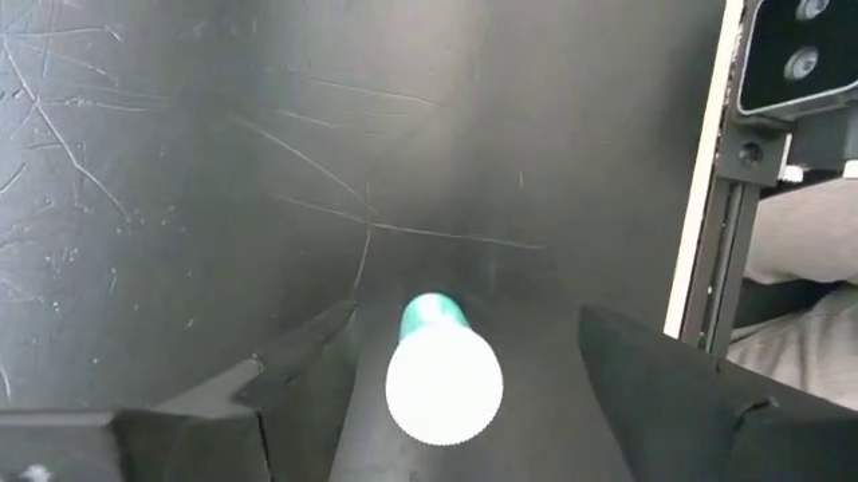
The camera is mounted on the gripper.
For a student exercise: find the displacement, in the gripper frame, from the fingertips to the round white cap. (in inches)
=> left 0.3 inches / down 0.4 inches / back 0.5 inches
